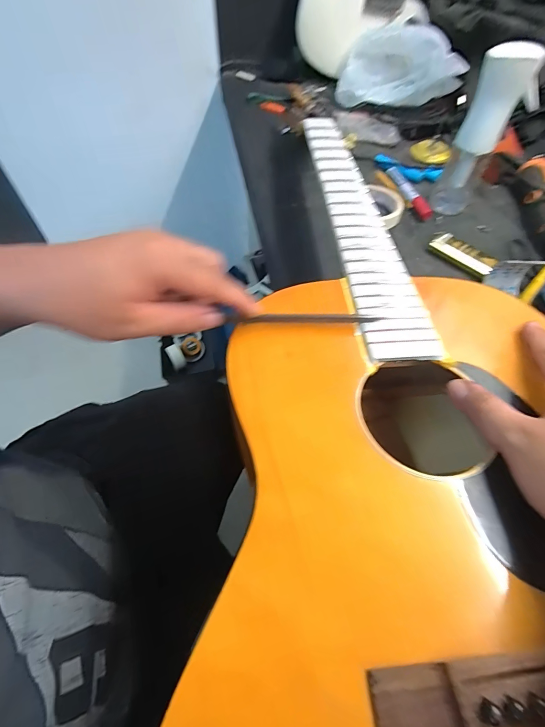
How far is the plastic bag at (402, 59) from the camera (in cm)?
68.4
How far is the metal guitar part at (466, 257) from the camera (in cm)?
47.2
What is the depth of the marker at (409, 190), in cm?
55.3
